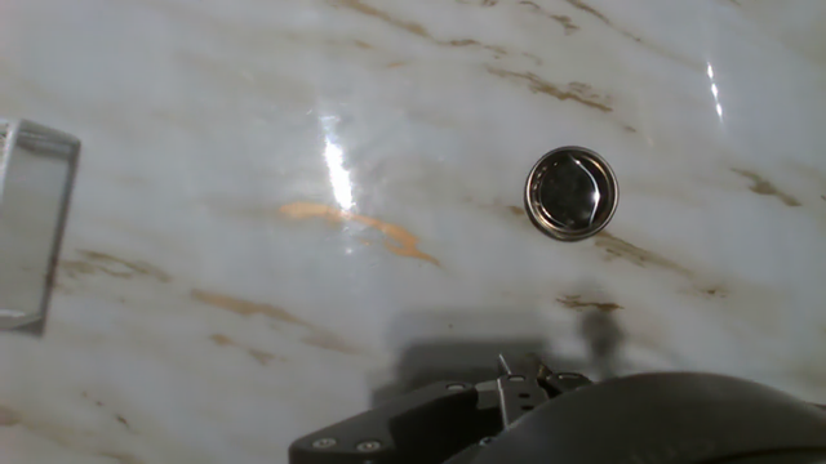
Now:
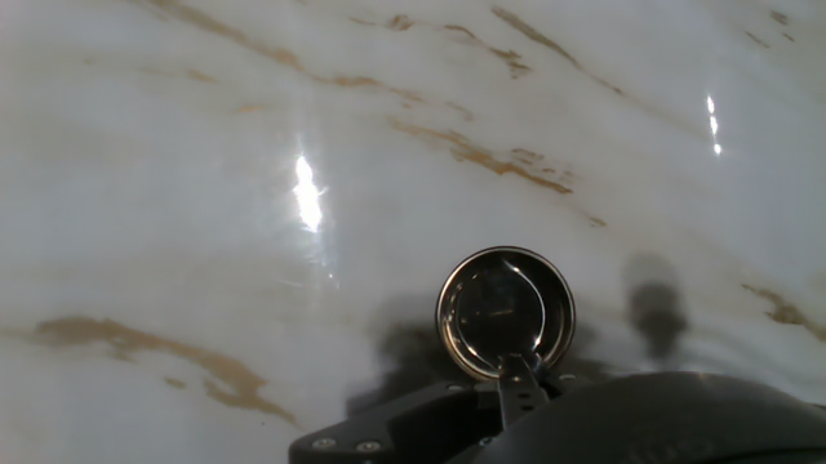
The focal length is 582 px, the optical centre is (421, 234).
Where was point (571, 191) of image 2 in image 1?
[611, 109]
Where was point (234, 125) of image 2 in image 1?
[385, 76]
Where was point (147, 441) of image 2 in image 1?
[346, 281]
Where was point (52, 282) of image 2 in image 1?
[280, 182]
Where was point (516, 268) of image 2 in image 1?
[578, 161]
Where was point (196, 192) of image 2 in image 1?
[365, 121]
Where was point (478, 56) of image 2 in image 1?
[543, 20]
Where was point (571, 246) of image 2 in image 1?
[612, 147]
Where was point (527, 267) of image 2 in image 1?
[584, 162]
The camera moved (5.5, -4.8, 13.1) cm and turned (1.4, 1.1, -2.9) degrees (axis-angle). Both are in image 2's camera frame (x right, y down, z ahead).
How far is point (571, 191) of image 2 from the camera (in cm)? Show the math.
In image 1: (611, 109)
Lens distortion: small
Without the rotation = (611, 109) rotated by (-1.4, -1.1, 2.9) degrees = (603, 134)
Parallax in y = 134 - 191 = -57 px
Pixels from centre = 134 - 234 = -100 px
Depth = (focal length · move down - pixels from centre · move ahead) / parallax = (582 · (-4.8) - (-100) · 13.1) / (-57) = (-2793.6 - (-1310)) / (-57) = -1483.6 / (-57) = 26.0 cm
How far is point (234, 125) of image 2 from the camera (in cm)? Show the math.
In image 1: (385, 76)
Lens distortion: small
Without the rotation = (385, 76) rotated by (-1.4, -1.1, 2.9) degrees = (382, 89)
Parallax in x = 382 - 234 = 148 px
Pixels from centre = 382 - 421 = -39 px
Depth = (focal length · move right - pixels from centre · move ahead) / parallax = (582 · 5.5 - (-39) · 13.1) / 148 = (3201 - (-510.9)) / 148 = 3711.9 / 148 = 25.1 cm
